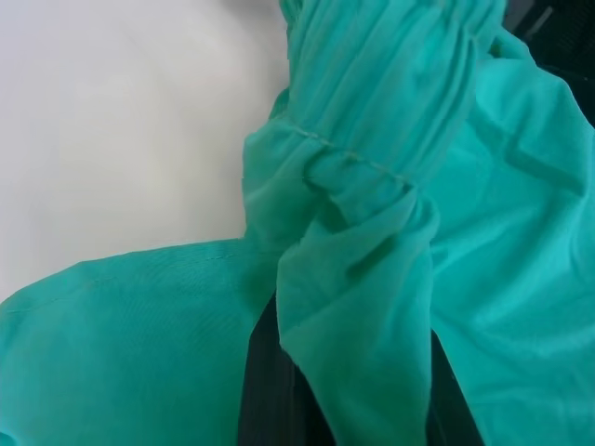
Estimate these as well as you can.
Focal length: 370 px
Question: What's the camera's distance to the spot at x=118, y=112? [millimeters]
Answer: 198 mm

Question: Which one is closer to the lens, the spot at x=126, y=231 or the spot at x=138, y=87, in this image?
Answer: the spot at x=126, y=231

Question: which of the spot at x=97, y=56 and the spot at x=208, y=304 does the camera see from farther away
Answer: the spot at x=97, y=56

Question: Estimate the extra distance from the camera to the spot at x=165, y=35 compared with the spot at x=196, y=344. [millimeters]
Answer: 129 mm

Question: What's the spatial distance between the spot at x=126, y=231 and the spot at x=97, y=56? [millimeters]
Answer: 127 mm

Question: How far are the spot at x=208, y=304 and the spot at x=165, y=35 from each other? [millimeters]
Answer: 196 mm

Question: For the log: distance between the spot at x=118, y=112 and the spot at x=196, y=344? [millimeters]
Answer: 156 mm

